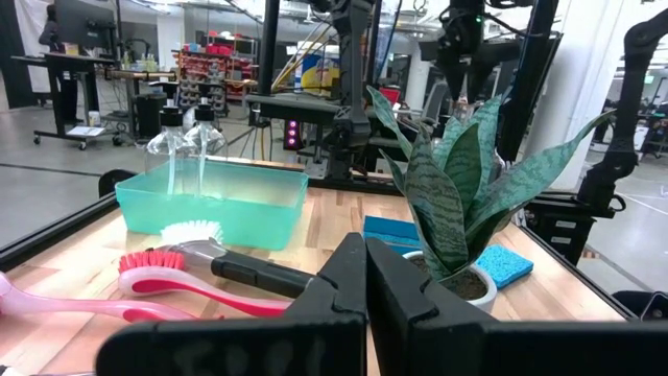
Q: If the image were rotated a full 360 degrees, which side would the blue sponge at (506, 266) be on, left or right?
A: Right
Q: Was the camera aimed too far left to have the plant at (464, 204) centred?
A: Yes
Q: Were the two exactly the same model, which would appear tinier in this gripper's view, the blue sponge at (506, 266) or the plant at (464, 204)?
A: The blue sponge
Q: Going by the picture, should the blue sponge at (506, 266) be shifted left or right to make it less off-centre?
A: Left
